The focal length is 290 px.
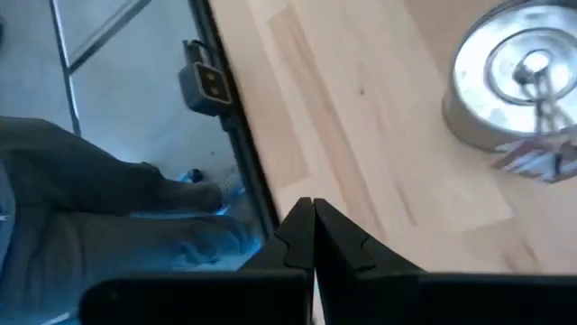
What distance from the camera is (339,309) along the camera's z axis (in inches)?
2.80

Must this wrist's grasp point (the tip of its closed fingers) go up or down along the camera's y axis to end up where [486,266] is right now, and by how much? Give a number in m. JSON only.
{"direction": "down", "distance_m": 0.063}

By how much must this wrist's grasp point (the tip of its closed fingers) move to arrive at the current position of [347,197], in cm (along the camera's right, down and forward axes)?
(4.6, 1.5, 16.3)

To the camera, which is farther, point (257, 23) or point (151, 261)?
point (151, 261)

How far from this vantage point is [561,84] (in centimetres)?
14.3

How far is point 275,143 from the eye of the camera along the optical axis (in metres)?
0.31

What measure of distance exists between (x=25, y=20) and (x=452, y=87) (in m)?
3.20

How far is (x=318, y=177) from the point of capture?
286 millimetres

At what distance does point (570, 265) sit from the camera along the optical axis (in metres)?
0.20

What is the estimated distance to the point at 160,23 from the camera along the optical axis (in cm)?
159.4

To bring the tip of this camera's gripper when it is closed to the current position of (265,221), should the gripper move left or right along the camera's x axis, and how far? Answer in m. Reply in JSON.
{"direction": "left", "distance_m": 0.033}

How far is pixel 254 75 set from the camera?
327 mm

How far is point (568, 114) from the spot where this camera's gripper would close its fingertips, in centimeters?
13.5

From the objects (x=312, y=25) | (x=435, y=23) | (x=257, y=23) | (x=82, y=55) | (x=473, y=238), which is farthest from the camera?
(x=82, y=55)

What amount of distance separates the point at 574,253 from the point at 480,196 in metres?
0.07

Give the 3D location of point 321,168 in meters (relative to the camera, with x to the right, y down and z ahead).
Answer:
(0.034, 0.007, 0.285)

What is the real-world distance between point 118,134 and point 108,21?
29.21 inches

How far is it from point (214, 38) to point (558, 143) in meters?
0.34

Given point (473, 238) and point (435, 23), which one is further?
point (435, 23)

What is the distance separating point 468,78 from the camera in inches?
6.40

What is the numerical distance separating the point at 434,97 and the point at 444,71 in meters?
0.02

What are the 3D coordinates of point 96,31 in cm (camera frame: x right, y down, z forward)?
(-122.7, -83.3, 186.2)

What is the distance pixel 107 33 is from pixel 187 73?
1.94 meters

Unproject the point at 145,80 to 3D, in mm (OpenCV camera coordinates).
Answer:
(-786, -445, 1617)

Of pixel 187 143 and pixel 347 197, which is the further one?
pixel 187 143

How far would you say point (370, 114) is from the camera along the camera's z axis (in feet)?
0.88

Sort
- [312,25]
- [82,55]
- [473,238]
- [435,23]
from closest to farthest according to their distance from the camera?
[473,238] → [435,23] → [312,25] → [82,55]
